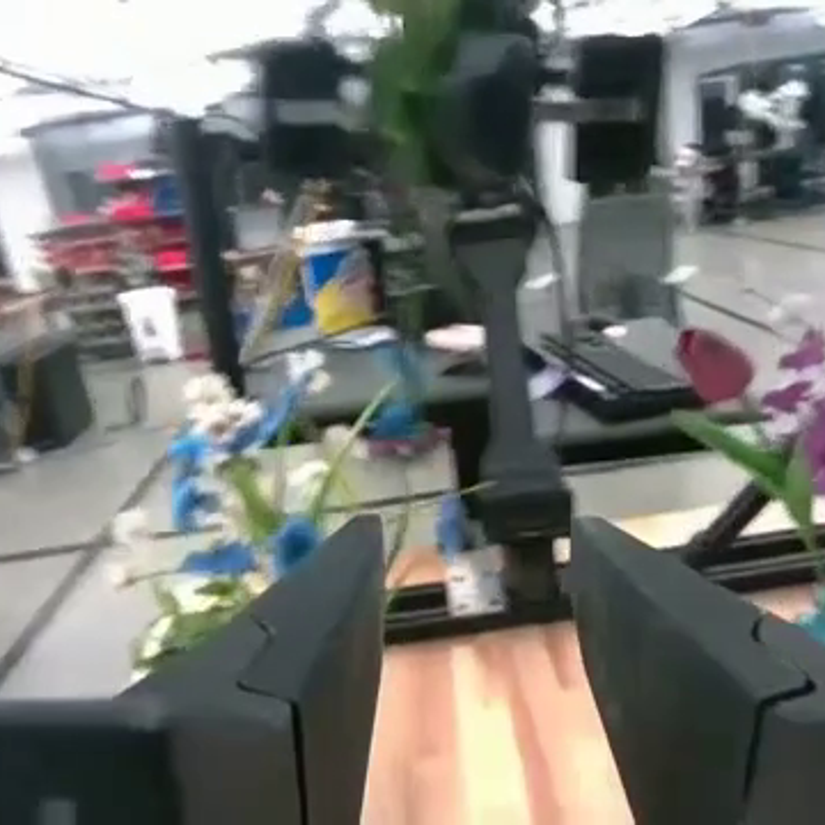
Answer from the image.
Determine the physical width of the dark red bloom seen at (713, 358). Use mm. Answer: Just about 38 millimeters.
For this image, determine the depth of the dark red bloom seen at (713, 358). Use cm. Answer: 41.3 centimeters.
